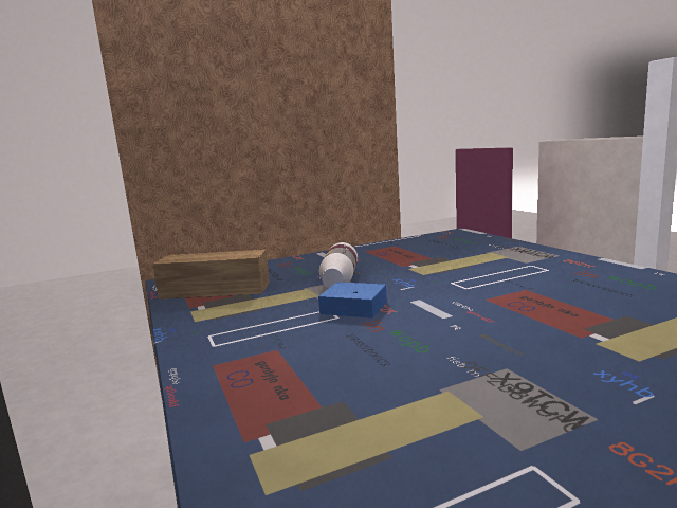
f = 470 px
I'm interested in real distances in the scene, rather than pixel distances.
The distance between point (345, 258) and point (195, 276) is 22.2 centimetres.
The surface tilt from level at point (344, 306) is 90°.
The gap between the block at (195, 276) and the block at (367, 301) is 12.0 centimetres.
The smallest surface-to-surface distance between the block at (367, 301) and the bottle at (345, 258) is 1.0 centimetres.
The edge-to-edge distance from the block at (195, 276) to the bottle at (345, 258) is 8.5 centimetres.
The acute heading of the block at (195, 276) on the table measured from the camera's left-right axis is 3°.
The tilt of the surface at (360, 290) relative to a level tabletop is 0°.
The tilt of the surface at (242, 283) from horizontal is 90°.
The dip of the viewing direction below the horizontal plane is 13°.
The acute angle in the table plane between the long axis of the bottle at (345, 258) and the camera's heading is 8°.
